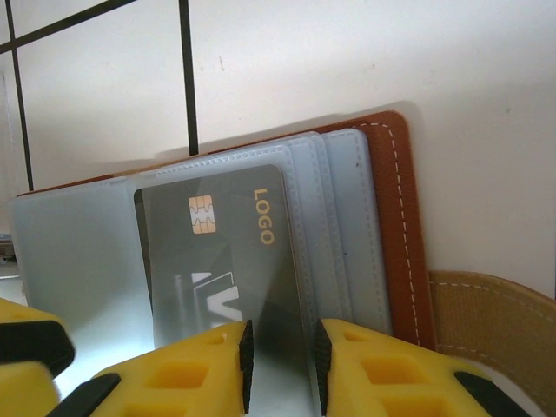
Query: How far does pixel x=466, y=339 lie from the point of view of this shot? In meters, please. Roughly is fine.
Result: 0.08 m
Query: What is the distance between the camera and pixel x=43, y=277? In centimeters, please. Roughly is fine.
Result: 14 cm
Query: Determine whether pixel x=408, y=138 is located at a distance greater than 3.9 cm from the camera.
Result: yes
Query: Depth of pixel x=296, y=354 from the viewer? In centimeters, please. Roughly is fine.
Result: 9 cm
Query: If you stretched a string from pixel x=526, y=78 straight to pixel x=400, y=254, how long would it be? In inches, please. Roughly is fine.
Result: 2 in
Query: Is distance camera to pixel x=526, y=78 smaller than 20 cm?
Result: yes
